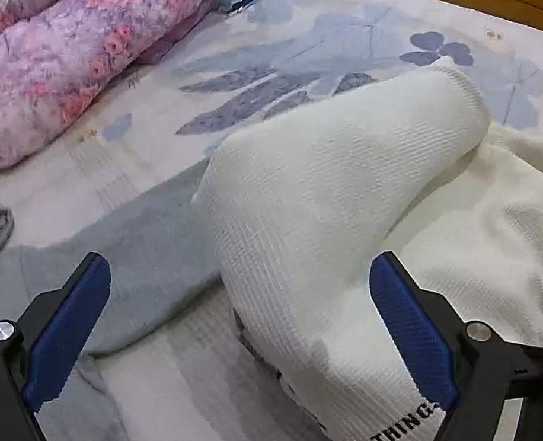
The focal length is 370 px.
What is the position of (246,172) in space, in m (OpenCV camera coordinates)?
(-0.013, -0.024, 0.183)

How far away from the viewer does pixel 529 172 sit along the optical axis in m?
0.232

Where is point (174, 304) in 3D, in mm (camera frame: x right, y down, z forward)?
(-90, 82, 334)

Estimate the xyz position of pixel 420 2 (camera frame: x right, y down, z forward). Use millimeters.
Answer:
(369, -493, 702)

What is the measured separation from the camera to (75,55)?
532 mm

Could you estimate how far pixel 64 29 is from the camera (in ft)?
1.788

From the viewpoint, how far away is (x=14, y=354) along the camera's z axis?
0.213 ft

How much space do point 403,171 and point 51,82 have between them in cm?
58.6

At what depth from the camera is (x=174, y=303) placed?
0.335 m

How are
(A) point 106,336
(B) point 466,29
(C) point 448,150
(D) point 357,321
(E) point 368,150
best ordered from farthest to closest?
(B) point 466,29, (A) point 106,336, (C) point 448,150, (E) point 368,150, (D) point 357,321

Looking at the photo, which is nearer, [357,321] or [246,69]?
[357,321]

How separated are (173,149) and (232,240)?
1.160 ft

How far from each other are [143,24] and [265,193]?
1.971 feet

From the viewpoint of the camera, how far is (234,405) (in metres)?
0.278

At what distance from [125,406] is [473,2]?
3.244 feet

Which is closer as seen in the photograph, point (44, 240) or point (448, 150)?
point (448, 150)

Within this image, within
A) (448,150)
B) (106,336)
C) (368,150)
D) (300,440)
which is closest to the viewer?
(368,150)

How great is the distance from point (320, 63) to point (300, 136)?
18.83 inches

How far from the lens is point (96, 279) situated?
0.103 metres

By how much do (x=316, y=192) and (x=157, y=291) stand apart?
8.90 inches

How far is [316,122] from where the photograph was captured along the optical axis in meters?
0.193

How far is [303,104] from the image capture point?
530 millimetres

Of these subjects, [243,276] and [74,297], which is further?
[243,276]
